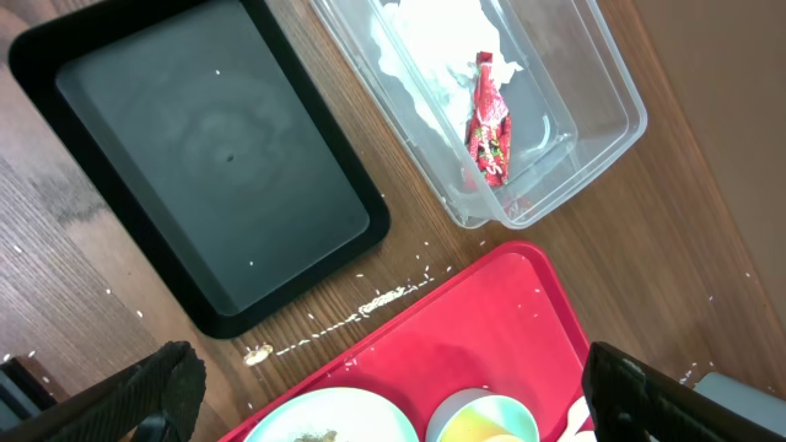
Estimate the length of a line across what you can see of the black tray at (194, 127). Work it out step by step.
True size ≈ 20.3 cm
Opposite edges: (107, 200), (303, 70)
Size in the image = sqrt((303 - 107)^2 + (200 - 70)^2) = 235 px
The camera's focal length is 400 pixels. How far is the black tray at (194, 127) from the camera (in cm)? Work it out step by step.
Distance = focal length * true size / size in the image = 400 * 20.3 / 235 = 34.6 cm
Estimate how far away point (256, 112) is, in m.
0.36
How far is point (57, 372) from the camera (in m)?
0.32
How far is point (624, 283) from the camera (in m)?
0.50
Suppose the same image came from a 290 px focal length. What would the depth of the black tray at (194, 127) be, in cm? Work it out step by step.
Distance = focal length * true size / size in the image = 290 * 20.3 / 235 = 25.1 cm
